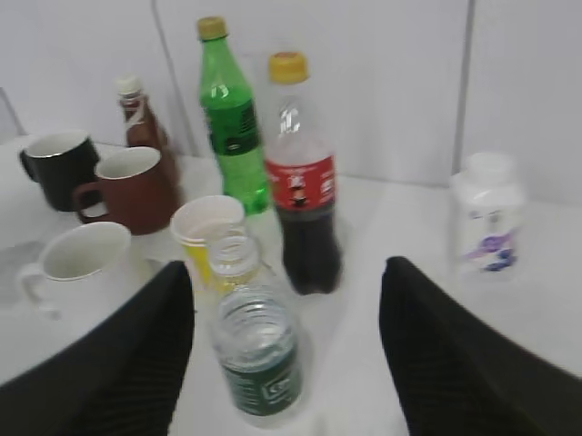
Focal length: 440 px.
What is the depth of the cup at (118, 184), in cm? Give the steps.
Actual span ≈ 11.1 cm
Edges: (106, 158), (142, 234)
Span in the image = √((142 - 106)² + (234 - 158)²) = 84 px
Distance from the camera = focal length · actual span / span in the image = 440 · 11.1 / 84 = 58.1 cm
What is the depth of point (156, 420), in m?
0.092
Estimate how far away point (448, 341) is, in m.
0.080
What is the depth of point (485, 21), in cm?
48.1
